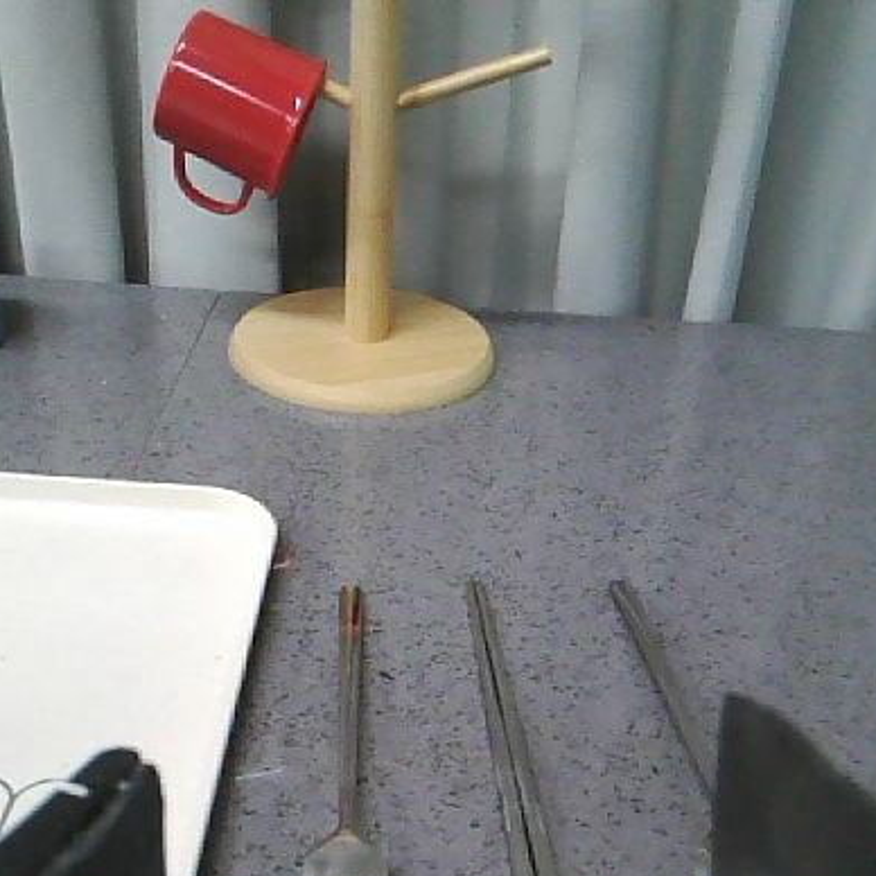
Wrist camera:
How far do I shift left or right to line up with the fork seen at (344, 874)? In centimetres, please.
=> Roughly 2.8 cm to the left for the fork seen at (344, 874).
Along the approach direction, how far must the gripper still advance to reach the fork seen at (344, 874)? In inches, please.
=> I'd say 6.7 in.
